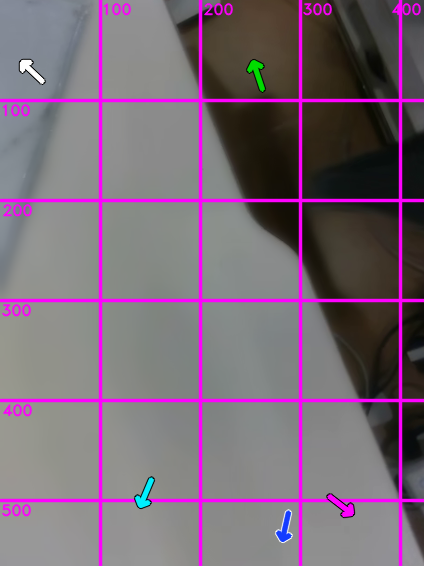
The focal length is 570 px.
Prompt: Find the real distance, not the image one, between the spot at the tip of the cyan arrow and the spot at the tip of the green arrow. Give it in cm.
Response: 112.5cm

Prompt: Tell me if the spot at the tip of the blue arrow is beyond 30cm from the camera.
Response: yes

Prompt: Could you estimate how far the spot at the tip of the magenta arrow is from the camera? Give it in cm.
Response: 42.7cm

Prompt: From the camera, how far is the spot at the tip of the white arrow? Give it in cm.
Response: 50.0cm

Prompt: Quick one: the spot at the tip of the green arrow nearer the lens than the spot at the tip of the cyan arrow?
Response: no

